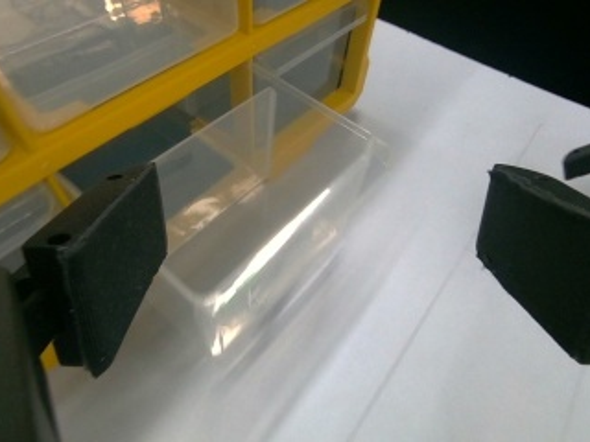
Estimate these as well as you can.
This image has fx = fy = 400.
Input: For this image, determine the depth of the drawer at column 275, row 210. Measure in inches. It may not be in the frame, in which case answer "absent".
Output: 11.5 in
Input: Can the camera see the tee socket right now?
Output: No
